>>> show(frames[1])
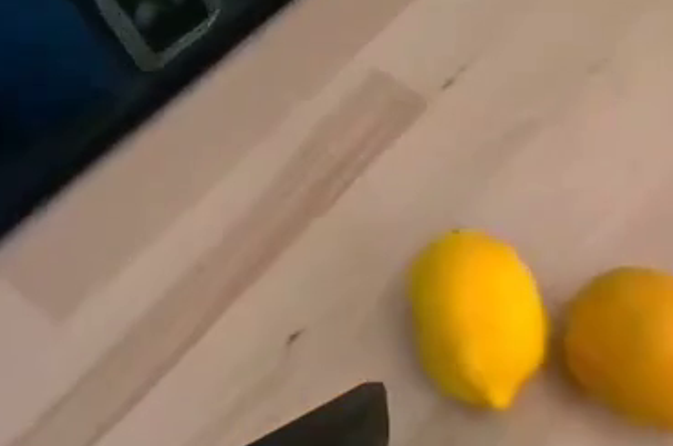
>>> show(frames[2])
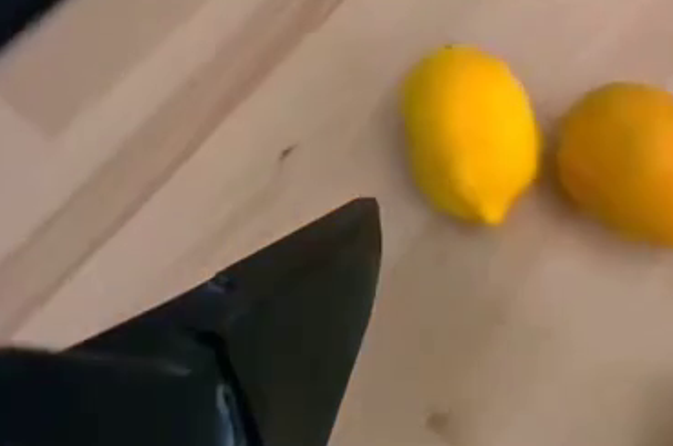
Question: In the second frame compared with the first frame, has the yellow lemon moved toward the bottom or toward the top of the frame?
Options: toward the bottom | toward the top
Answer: toward the top

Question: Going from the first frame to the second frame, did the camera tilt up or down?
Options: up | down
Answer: down

